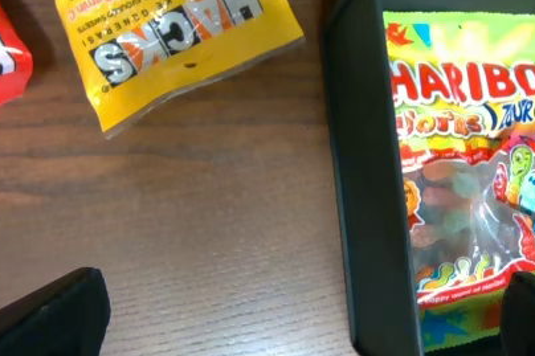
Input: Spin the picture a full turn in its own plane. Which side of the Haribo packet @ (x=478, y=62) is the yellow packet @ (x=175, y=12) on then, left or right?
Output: Left
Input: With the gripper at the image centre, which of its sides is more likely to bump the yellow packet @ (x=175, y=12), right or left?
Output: Left
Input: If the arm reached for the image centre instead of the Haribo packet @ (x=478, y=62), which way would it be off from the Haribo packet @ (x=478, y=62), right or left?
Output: Left
